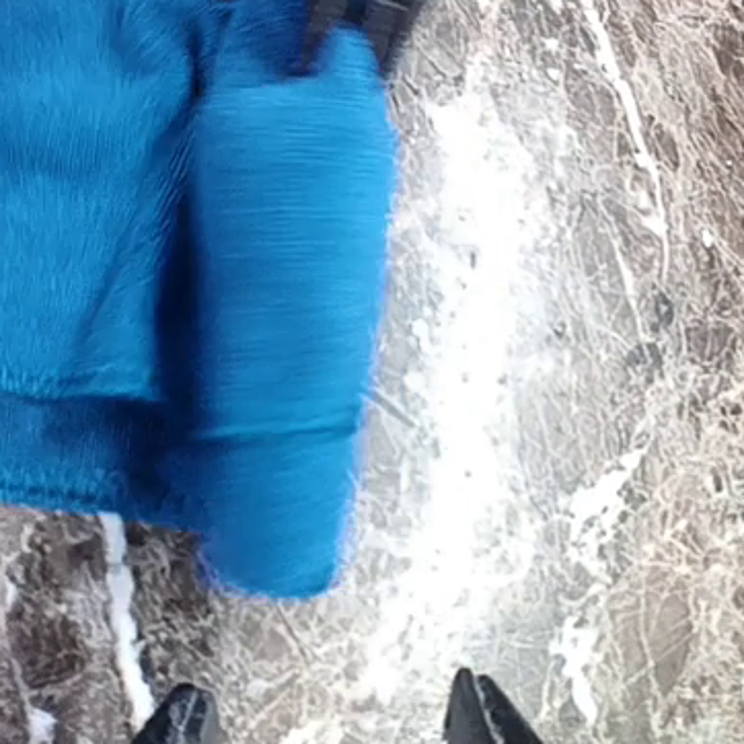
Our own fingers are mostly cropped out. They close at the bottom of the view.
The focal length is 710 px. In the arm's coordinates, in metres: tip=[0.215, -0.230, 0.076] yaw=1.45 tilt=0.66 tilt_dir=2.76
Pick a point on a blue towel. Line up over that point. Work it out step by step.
Blue towel: at (31, 237)
Spot straight below the gripper: (279, 631)
Error right in the picture ≈ -0.057 m
Error up in the picture ≈ 0.088 m
Picture right, in the arm's axes = (cos(yaw), sin(yaw)) = (cos(1.45), sin(1.45)) = (0.121, 0.993)
Picture up, in the arm's axes = (-sin(yaw), cos(yaw)) = (-0.993, 0.121)
Move = error right · picture right + error up · picture up = -0.057 · (0.121, 0.993) + 0.088 · (-0.993, 0.121) = (-0.094, -0.046) m
New position = tip + move = (0.215, -0.230) + (-0.094, -0.046) = (0.121, -0.276) m
Length of the move = √((-0.094)² + (-0.046)²) = 0.105 m
Lined up before moving (within 0.02 m)? 0.105 ≥ 0.02, so no
